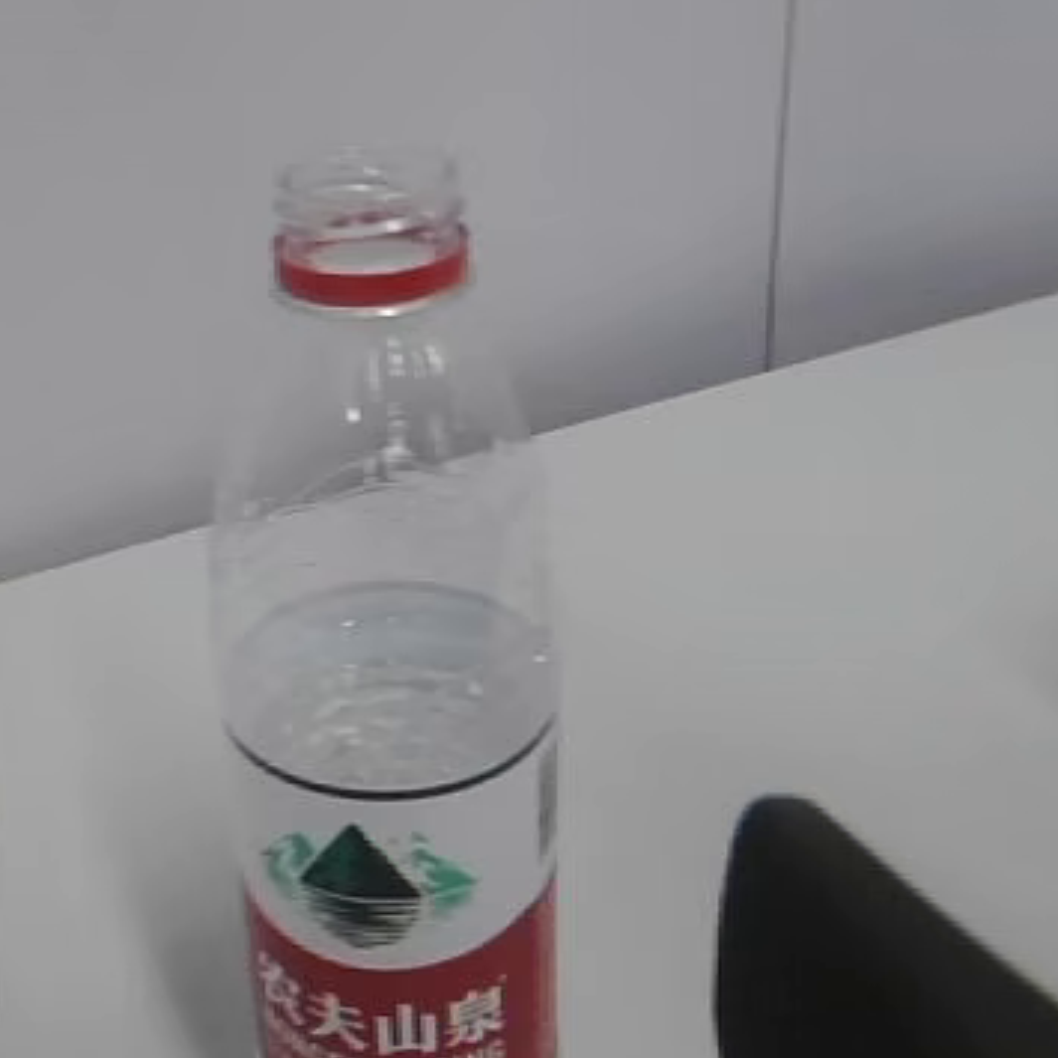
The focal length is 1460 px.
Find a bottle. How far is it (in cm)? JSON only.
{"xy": [382, 704], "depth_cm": 22.6}
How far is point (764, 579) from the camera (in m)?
0.485
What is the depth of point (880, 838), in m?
0.372
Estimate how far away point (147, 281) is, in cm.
52.4
